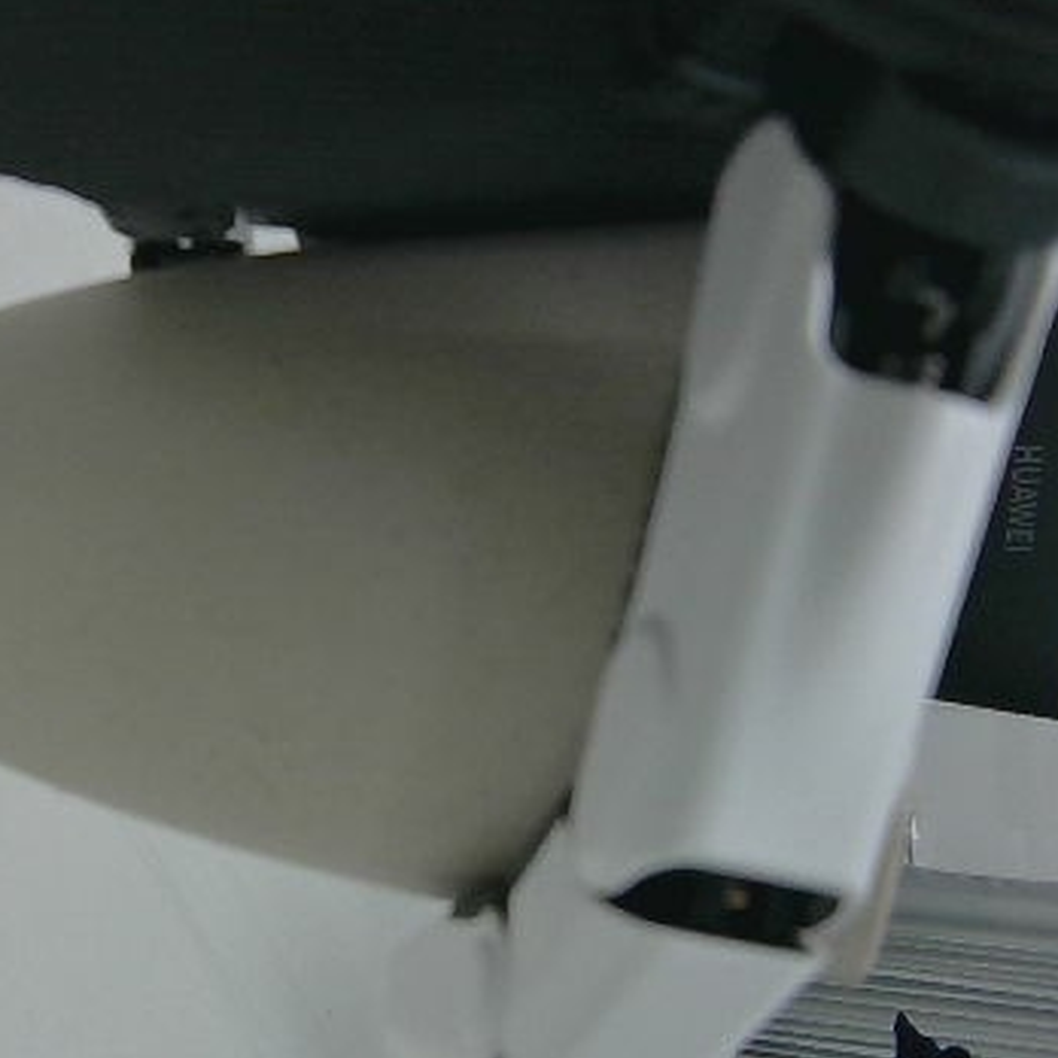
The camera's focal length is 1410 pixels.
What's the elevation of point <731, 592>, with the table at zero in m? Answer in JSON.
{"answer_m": 0.195}

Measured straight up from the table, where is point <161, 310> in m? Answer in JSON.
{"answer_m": 0.139}

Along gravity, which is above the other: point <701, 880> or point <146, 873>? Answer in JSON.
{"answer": "point <701, 880>"}

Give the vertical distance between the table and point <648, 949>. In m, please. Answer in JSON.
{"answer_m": 0.190}

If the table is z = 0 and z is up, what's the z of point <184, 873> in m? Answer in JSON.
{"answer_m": 0.000}

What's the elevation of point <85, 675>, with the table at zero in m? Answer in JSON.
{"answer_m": 0.136}

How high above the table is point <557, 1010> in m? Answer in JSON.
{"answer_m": 0.183}

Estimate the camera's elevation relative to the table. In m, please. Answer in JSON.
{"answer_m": 0.205}

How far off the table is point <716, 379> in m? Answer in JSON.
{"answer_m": 0.194}

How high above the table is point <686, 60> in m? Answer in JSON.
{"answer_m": 0.192}

